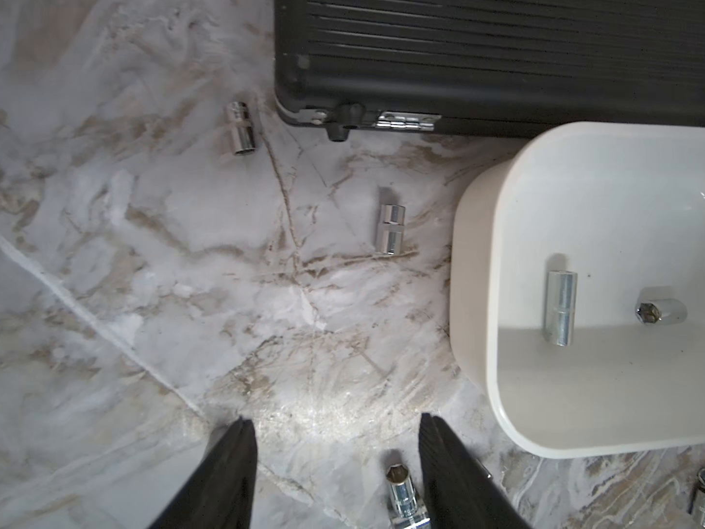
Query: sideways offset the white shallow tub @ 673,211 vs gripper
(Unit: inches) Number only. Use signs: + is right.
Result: +10
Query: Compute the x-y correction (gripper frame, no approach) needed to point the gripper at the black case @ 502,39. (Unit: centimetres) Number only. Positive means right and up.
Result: (+8, +10)
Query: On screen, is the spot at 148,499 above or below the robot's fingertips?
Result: below
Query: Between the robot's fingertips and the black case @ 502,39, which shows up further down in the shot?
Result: the robot's fingertips
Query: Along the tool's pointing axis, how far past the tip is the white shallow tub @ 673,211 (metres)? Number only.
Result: 0.17
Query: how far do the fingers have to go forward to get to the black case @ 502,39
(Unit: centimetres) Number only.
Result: 12
